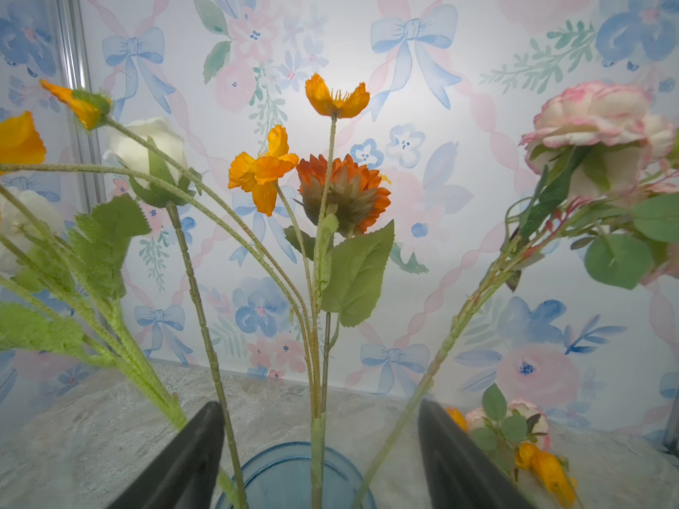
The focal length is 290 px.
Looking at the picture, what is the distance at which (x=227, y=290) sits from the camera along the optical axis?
0.642m

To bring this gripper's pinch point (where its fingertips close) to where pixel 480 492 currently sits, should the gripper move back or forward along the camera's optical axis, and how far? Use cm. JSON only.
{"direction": "back", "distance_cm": 3.4}

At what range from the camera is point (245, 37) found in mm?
539

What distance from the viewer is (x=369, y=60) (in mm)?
521

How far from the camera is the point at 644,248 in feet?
0.604

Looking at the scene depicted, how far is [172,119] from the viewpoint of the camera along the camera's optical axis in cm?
58.2

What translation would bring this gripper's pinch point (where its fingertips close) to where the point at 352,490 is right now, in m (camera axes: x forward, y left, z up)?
(0.101, -0.016, -0.100)

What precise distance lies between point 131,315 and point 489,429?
31.72 inches

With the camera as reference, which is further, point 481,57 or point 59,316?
point 481,57

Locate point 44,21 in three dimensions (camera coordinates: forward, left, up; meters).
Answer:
(0.514, 0.572, 0.425)

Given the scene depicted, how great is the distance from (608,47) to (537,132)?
1.435 feet

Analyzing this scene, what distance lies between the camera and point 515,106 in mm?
505

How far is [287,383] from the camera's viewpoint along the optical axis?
628 mm

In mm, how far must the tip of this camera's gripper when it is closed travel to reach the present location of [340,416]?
511

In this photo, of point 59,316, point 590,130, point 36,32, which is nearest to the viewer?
point 59,316

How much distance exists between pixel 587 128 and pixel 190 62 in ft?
2.140

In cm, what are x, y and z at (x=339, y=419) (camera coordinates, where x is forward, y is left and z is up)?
(54.0, 0.2, -29.2)

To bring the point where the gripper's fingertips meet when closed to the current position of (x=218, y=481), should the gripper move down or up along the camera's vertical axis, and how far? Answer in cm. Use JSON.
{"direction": "down", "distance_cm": 8.4}

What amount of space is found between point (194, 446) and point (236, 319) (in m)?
0.618

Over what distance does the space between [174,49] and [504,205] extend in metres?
0.701

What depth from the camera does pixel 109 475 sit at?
1.318 feet

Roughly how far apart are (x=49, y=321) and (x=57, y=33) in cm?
72.7

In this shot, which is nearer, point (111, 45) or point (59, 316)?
point (59, 316)

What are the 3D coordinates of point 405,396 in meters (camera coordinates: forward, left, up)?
(0.628, -0.139, -0.288)

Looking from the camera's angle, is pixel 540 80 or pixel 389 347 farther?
pixel 389 347

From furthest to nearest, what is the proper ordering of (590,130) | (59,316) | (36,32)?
(36,32)
(590,130)
(59,316)

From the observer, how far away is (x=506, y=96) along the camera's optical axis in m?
0.503
